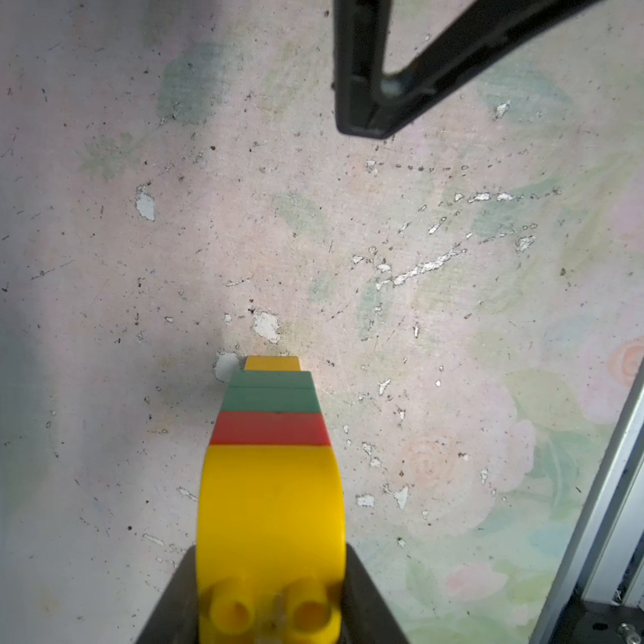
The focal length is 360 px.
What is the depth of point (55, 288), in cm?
20.3
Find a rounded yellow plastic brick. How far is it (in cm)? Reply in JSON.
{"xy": [270, 518], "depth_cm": 7.6}
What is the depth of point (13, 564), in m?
0.258
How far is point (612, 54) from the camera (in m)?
0.171
